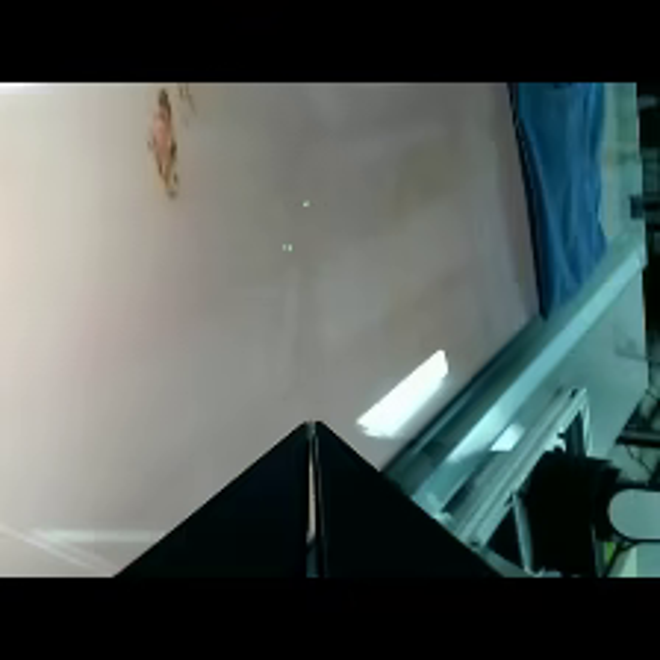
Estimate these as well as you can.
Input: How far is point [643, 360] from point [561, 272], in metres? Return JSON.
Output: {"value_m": 0.513}
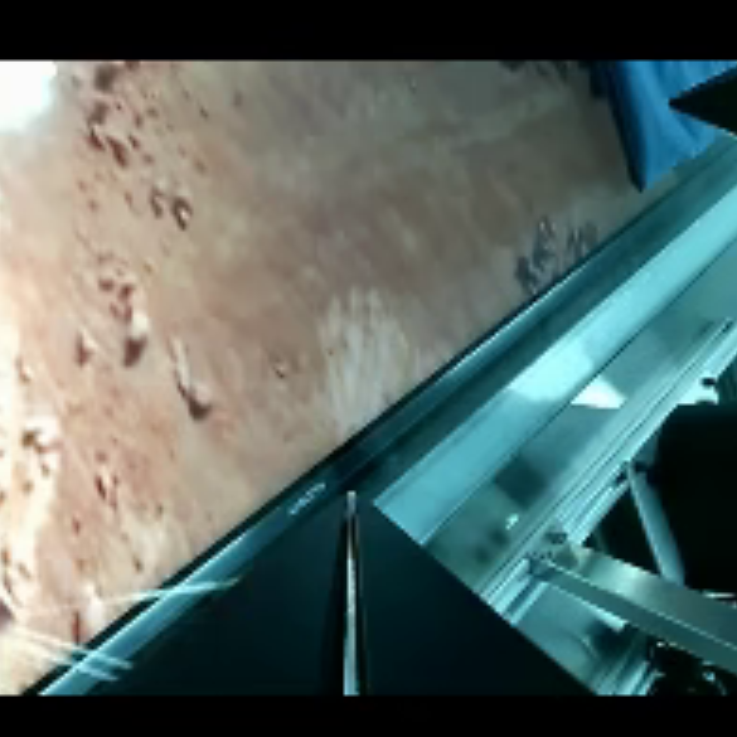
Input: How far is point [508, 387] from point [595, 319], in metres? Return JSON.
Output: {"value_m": 0.116}
